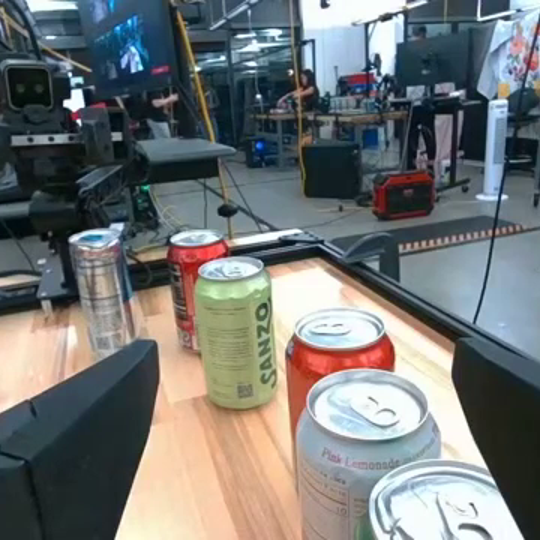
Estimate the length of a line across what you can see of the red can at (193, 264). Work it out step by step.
Real size: about 10.3 cm
Edges: (175, 323), (204, 229)
Apparent size = sqrt((204 - 175)^2 + (323 - 229)^2) = 98 px
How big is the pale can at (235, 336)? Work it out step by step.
Real size: about 12.8 cm
Edges: (230, 258), (240, 408)
Apparent size = sqrt((240 - 230)^2 + (408 - 258)^2) = 150 px
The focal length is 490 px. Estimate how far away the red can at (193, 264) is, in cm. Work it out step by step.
Distance = focal length * real size / apparent size = 490 * 10.3 / 98 = 51.5 cm
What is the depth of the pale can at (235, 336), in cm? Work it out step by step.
Distance = focal length * real size / apparent size = 490 * 12.8 / 150 = 41.8 cm
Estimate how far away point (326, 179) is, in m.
4.798
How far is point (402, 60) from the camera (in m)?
4.361
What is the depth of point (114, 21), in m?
1.186
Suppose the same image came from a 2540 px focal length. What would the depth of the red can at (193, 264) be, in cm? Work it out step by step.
Distance = focal length * real size / apparent size = 2540 * 10.3 / 98 = 267.0 cm
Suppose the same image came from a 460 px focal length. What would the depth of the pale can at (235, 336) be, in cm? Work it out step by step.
Distance = focal length * real size / apparent size = 460 * 12.8 / 150 = 39.3 cm
